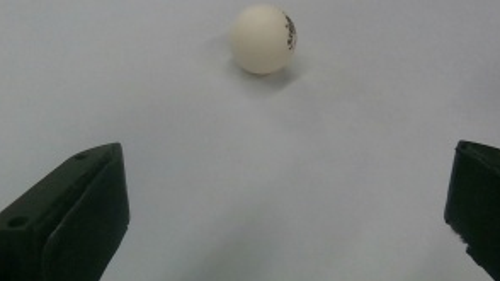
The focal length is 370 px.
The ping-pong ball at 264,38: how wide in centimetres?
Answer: 3.6 centimetres.
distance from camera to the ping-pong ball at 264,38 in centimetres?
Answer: 20.0 centimetres.
